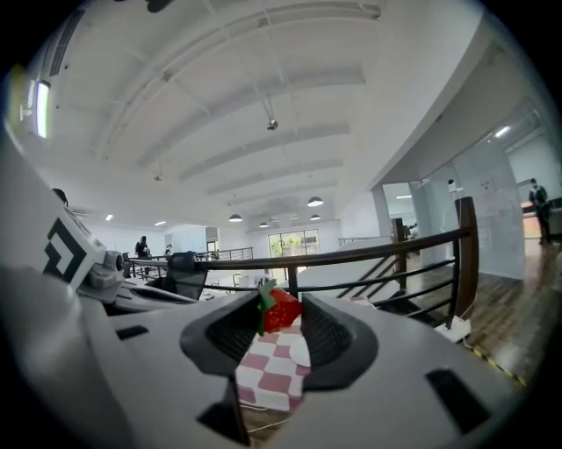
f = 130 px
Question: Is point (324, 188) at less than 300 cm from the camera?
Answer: Nope.

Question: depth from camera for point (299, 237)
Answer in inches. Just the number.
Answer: 281.4

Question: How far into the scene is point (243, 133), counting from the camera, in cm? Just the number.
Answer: 275.6

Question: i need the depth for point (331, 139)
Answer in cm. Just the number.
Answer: 311.9

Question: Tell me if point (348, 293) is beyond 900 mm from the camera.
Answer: Yep.

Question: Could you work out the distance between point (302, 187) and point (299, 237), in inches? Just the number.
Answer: 110.7

